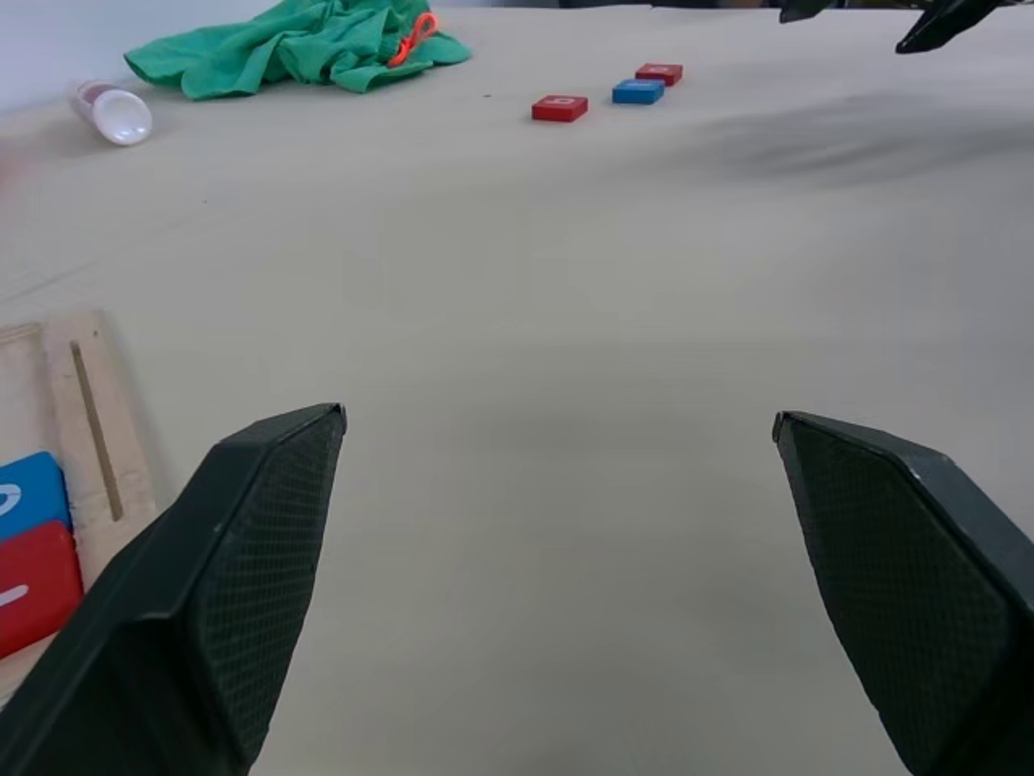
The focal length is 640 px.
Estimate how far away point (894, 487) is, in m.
0.07
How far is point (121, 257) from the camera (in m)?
0.28
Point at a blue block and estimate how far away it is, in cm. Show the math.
Position in the image: (630, 92)
Opposite edges: (613, 92), (663, 92)
Apparent span = 663 - 613 = 50 px
Physical span ≈ 3.3 cm
Depth = focal length * physical span / apparent span = 640 * 3.3 / 50 = 42.2 cm
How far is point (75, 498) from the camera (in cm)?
16.2
